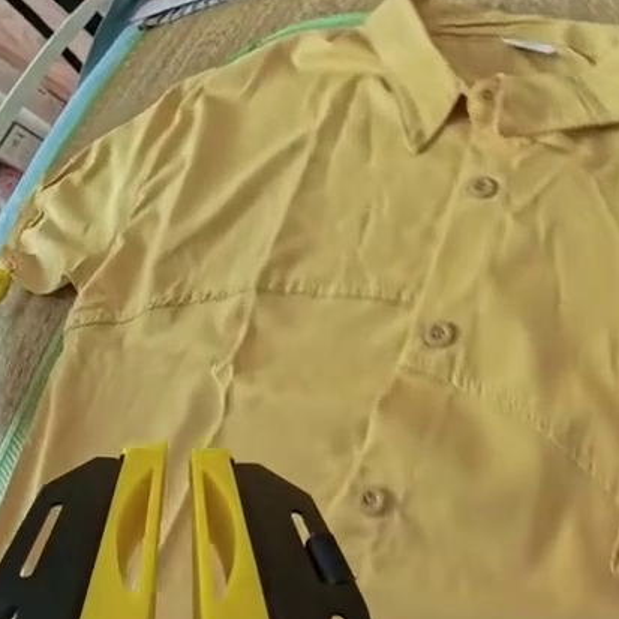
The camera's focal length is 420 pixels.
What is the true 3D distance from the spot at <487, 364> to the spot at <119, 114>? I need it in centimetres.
51.9 centimetres
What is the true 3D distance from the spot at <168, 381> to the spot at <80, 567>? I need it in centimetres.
21.3 centimetres
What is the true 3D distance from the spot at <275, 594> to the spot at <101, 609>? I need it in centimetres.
3.3 centimetres
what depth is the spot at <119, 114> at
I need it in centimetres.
50.3 centimetres
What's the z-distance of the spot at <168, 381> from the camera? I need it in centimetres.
26.5 centimetres
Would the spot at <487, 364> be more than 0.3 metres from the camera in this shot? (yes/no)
No
